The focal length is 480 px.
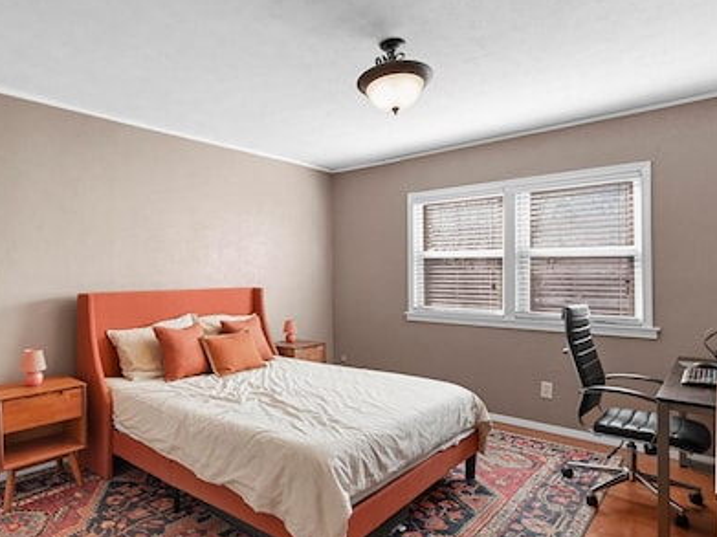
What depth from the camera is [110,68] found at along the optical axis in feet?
8.76

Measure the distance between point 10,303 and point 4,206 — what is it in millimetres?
648

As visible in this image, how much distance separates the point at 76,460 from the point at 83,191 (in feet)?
6.22

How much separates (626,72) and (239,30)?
2389mm

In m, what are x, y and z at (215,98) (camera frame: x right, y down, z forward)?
(-1.01, -1.19, 3.22)

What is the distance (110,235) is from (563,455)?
376 centimetres

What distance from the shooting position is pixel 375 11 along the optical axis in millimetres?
2292

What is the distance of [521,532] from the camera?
264 centimetres

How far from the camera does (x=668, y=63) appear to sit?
10.4ft

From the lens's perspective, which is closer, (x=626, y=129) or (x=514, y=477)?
(x=514, y=477)

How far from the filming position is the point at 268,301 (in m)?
4.83

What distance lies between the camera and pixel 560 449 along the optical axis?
384cm

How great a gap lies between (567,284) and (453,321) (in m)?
1.02

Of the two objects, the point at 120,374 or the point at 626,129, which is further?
the point at 626,129

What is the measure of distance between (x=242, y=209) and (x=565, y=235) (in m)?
2.85

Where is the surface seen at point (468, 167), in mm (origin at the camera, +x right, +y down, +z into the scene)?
(980, -944, 4726)

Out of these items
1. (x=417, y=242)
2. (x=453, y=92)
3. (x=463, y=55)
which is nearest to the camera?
(x=463, y=55)

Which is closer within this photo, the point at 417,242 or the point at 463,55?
the point at 463,55

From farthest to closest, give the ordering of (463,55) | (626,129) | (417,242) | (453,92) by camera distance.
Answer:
1. (417,242)
2. (626,129)
3. (453,92)
4. (463,55)

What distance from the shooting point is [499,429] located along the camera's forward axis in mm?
4286

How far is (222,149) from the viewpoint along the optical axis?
4357 millimetres

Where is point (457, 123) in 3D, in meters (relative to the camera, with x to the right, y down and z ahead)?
(0.76, -1.18, 4.09)

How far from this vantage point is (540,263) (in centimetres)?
444
